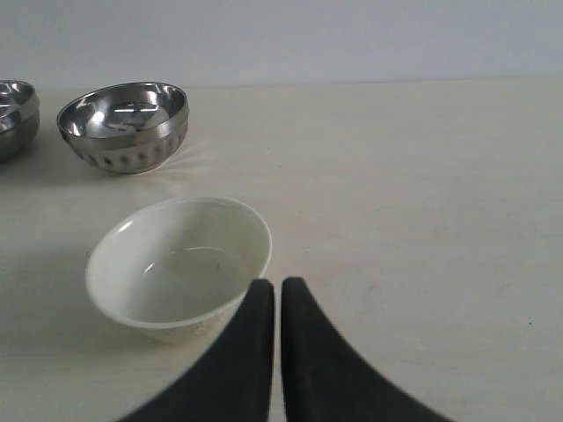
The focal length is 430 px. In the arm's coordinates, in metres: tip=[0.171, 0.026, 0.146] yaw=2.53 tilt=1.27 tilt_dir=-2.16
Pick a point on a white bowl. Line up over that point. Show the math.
White bowl: pixel (174, 267)
Going straight down, the gripper lands: below the picture
Gap right in the picture ≈ -0.095 m
Gap up in the picture ≈ 0.170 m
Picture right, in the arm's axes = (cos(yaw), sin(yaw)) = (cos(2.53), sin(2.53)) = (-0.819, 0.574)
Picture up, in the arm's axes = (-sin(yaw), cos(yaw)) = (-0.574, -0.819)
Move = gap right × picture right + gap up × picture up = -0.095 × (-0.819, 0.574) + 0.170 × (-0.574, -0.819) = (-0.020, -0.194) m
Goal = tip + move = (0.171, 0.026) + (-0.020, -0.194) = (0.151, -0.168) m
Distance to move = √((-0.020)² + (-0.194)²) = 0.195 m
Lined up before moving (within 0.02 m)? 0.195 ≥ 0.02, so no
